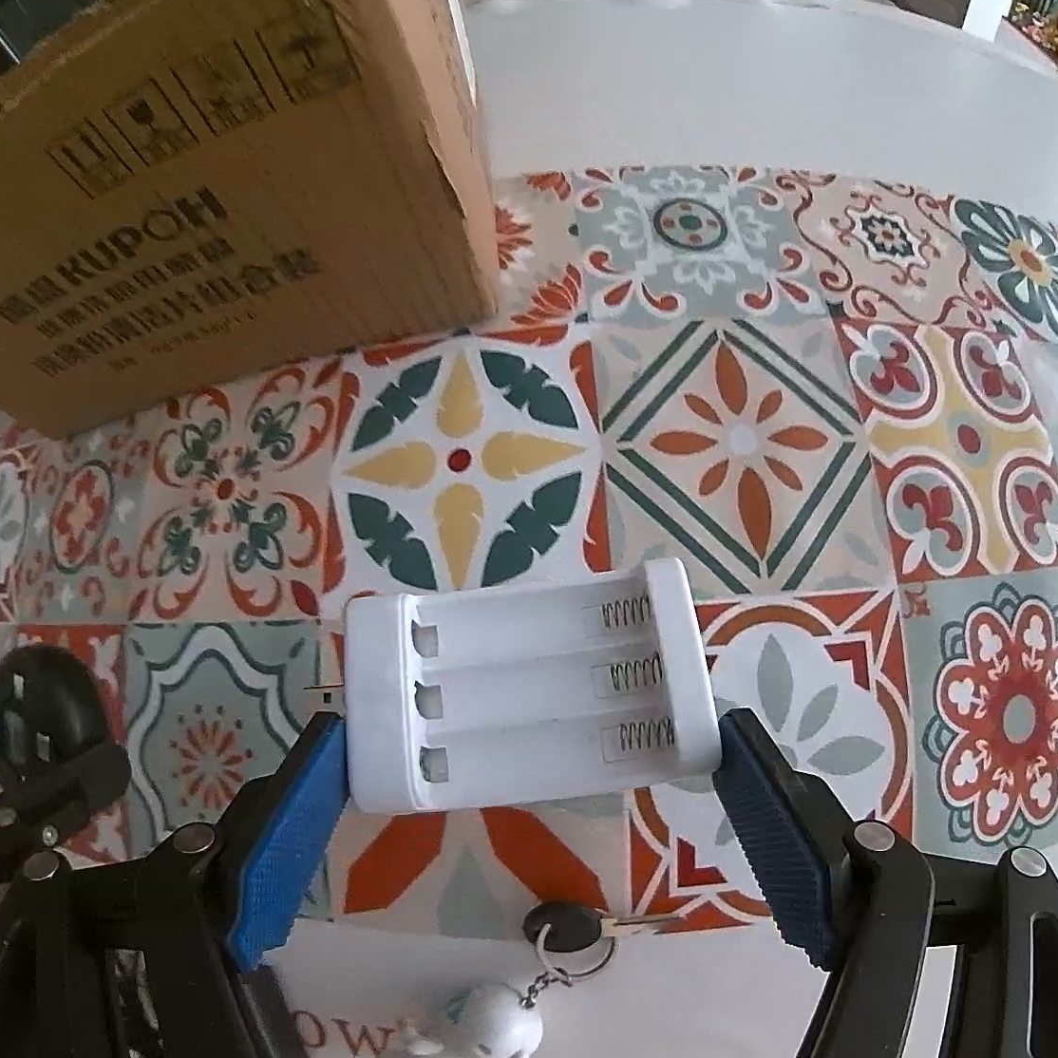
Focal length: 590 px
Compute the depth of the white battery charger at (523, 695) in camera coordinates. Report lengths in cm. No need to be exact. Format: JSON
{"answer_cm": 12}
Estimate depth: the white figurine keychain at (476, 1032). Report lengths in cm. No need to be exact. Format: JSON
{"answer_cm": 12}
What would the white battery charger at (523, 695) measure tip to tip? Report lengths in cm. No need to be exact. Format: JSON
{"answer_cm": 7}
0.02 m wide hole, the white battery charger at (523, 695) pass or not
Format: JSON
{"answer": false}
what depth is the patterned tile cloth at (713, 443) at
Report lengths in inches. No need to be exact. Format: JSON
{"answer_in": 7}
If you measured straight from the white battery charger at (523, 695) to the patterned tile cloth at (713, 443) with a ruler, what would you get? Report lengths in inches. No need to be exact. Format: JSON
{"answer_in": 4}
